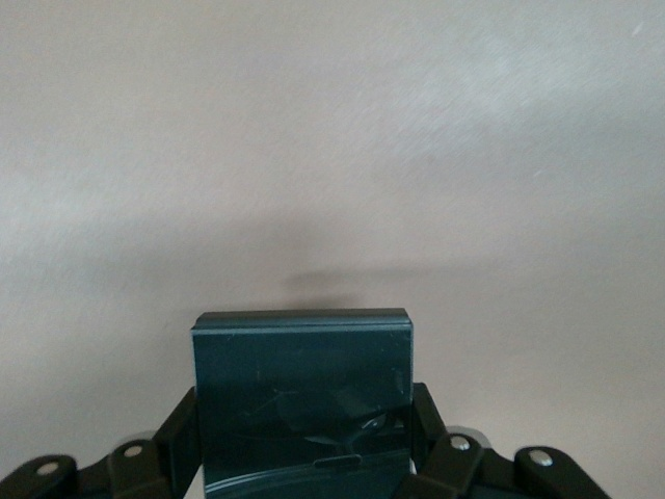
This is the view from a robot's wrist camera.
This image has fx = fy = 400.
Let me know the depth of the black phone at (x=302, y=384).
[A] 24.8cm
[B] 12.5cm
B

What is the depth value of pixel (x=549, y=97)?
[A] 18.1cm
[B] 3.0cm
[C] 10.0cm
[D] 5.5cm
A

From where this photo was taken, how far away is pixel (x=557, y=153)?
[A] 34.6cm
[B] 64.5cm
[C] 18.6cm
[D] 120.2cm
C

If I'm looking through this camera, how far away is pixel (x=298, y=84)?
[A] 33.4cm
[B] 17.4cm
B

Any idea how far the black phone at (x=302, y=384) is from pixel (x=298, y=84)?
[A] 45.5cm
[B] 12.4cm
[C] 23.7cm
B

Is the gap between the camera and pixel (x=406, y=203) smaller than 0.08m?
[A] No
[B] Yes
A

